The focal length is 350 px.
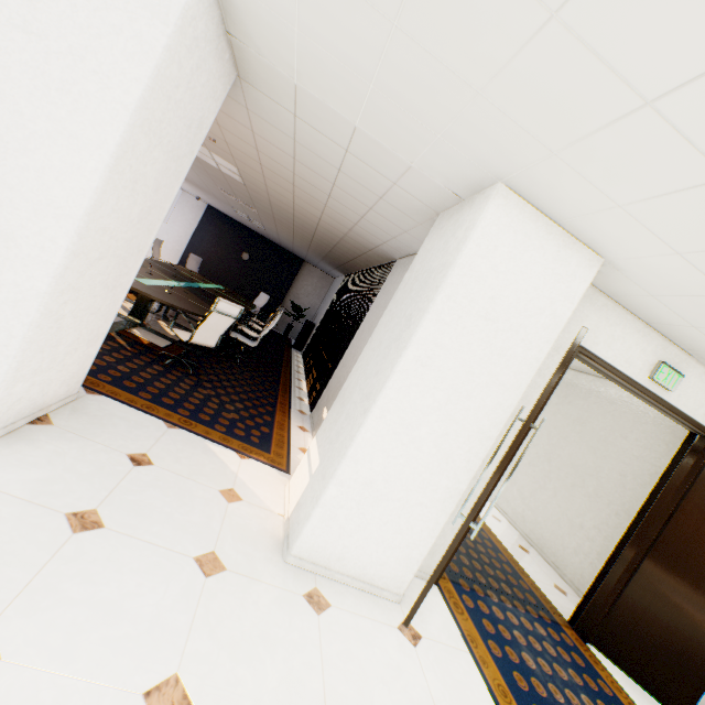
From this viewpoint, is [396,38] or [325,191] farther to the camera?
[325,191]

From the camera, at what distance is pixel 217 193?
9.34 m

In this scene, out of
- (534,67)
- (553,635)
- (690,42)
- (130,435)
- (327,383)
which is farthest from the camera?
(327,383)

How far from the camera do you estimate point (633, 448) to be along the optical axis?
5059 millimetres

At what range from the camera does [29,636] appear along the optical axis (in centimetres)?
141

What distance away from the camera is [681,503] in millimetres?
3566

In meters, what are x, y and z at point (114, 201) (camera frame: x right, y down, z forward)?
(-1.45, -0.92, 2.14)

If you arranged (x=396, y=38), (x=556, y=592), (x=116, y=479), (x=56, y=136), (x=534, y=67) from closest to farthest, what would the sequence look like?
(x=534, y=67) < (x=396, y=38) < (x=56, y=136) < (x=116, y=479) < (x=556, y=592)

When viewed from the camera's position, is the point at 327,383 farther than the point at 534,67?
Yes

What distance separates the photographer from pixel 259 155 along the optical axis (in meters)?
4.47

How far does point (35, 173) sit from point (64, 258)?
449 millimetres

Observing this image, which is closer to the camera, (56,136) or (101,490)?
(56,136)

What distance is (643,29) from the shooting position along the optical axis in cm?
114

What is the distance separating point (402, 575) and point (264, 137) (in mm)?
4366

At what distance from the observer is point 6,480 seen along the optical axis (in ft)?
6.50

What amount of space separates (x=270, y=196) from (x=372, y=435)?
5.40 meters

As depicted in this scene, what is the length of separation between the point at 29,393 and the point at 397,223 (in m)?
3.68

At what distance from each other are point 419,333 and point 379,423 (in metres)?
0.69

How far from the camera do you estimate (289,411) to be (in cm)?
565

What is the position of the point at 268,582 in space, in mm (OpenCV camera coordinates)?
(-544, 1483, 2275)

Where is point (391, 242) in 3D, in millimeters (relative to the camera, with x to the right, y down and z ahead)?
(560, -1569, 5047)

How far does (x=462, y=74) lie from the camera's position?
1678mm

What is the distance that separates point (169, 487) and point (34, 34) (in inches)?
109
